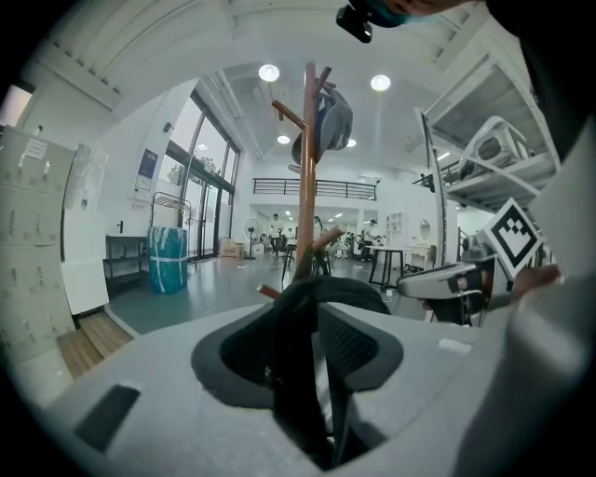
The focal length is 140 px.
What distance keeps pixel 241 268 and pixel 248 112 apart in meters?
5.121

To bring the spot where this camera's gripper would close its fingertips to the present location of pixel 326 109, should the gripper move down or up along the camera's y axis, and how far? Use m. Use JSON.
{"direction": "up", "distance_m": 0.368}

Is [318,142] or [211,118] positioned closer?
[318,142]

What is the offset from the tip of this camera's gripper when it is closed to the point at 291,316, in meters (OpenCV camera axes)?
(-0.016, 0.052, 0.061)

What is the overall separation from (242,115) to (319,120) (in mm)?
5455

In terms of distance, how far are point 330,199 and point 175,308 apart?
5.999 meters

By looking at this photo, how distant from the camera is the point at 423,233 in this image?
3.617 metres

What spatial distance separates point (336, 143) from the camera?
12.47 inches

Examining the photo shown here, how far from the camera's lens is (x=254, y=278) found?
2695 mm

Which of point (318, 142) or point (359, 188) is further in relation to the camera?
point (359, 188)

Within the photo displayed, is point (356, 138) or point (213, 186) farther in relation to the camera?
point (356, 138)

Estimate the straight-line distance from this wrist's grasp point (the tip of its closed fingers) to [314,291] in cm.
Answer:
11.4

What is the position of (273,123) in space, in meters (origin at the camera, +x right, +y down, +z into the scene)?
(-0.938, -4.259, 4.431)

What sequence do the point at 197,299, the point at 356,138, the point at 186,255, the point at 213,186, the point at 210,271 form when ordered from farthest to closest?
1. the point at 356,138
2. the point at 213,186
3. the point at 210,271
4. the point at 186,255
5. the point at 197,299

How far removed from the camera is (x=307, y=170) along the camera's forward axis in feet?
0.913

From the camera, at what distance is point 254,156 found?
20.506ft

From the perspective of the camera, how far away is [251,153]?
19.531 ft

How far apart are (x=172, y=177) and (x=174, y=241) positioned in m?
1.945

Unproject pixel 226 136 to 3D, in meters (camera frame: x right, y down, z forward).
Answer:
(-2.669, -3.738, 4.282)

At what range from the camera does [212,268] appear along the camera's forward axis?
3.025 m

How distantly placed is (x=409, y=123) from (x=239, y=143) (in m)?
6.571

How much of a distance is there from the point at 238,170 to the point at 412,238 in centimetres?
716.0

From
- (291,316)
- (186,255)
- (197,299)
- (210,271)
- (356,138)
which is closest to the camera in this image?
(291,316)

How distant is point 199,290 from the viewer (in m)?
1.797

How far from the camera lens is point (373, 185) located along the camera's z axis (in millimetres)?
5696

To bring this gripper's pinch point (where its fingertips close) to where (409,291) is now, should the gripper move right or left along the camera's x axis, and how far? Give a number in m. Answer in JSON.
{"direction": "right", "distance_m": 0.124}

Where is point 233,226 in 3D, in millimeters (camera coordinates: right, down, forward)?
(-2721, -399, 5585)
